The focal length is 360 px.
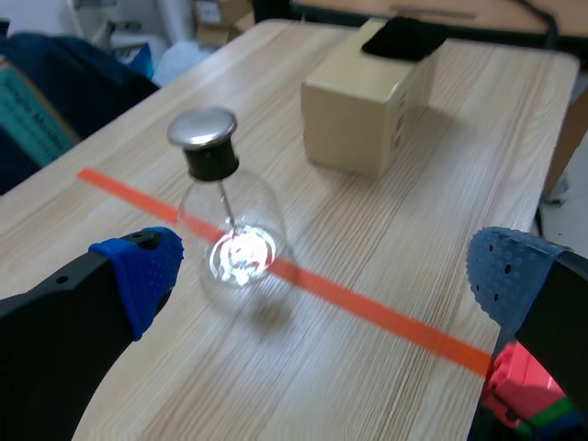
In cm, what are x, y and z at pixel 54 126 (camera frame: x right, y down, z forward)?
(-38.4, -16.2, 56.6)

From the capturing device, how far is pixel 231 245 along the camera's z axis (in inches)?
12.19

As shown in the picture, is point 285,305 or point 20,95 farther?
point 20,95

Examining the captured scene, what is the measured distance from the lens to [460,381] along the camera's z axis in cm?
26.8

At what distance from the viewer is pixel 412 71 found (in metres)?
0.375

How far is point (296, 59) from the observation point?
2.087ft

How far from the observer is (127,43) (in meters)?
2.097

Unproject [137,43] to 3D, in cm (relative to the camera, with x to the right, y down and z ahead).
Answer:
(-93.4, -108.2, 209.1)

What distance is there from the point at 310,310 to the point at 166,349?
13.0cm

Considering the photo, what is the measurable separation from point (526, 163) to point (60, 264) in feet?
1.742

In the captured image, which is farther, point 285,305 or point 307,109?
point 307,109

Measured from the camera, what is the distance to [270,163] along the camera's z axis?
45.8 centimetres

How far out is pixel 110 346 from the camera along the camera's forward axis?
8.5cm

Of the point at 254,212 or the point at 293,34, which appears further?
the point at 293,34

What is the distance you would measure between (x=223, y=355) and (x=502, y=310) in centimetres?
25.3

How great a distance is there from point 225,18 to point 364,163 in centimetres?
211.3

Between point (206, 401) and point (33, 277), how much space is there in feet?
0.808

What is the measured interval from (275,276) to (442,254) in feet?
0.528

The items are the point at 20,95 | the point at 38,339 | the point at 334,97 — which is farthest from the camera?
the point at 20,95

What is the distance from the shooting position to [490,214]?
36.7cm

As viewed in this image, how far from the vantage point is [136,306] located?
92 mm

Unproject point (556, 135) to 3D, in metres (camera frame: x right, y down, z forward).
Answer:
(0.314, -0.113, 0.433)

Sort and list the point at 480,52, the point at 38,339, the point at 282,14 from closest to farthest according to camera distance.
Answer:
the point at 38,339, the point at 480,52, the point at 282,14
